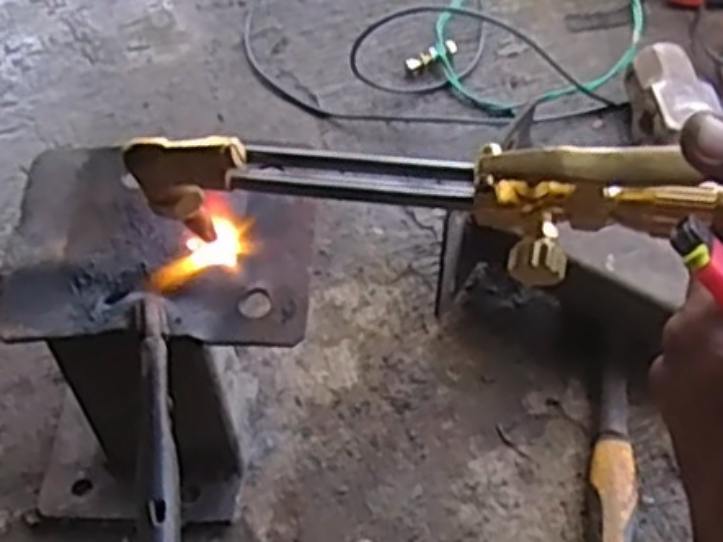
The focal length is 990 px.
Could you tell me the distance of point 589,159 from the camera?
379 mm

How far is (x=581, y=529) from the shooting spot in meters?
0.67

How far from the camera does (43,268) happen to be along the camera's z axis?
53.3cm

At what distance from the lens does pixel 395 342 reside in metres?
0.77

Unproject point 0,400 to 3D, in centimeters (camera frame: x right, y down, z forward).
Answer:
(-27.0, 9.9, 75.0)

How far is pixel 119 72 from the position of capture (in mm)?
957

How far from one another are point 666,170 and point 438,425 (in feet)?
1.29

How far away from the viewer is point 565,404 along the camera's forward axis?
0.73 m

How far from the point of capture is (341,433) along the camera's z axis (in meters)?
0.73

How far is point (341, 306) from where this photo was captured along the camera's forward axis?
797 mm

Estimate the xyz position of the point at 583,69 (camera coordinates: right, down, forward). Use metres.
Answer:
(0.213, -0.190, 0.952)

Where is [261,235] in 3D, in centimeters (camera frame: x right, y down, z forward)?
(-5.3, -1.8, 53.8)

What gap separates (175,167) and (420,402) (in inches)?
13.99

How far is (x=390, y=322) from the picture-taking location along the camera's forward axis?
0.79 m

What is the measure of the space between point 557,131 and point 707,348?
60.1 cm

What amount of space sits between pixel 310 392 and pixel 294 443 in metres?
0.04

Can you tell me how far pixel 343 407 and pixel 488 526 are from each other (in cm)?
14.3

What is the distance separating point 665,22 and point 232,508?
0.65 m
